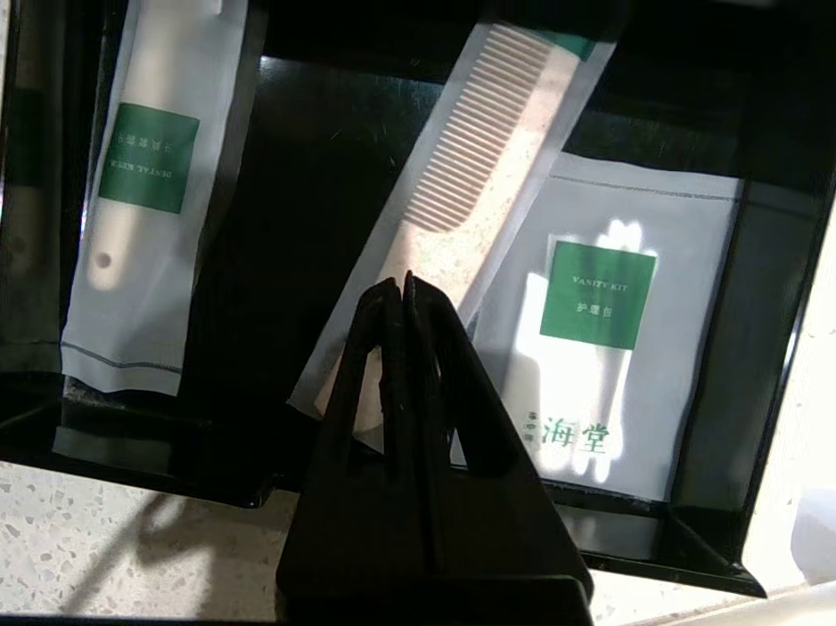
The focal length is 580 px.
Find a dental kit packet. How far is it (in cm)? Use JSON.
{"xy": [150, 178], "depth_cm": 17.1}
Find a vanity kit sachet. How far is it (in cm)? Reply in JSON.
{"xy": [604, 321], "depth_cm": 17.2}
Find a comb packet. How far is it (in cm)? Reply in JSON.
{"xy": [479, 160], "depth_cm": 17.2}
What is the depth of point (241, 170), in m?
0.182
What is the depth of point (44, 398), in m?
0.180
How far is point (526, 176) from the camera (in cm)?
17.1
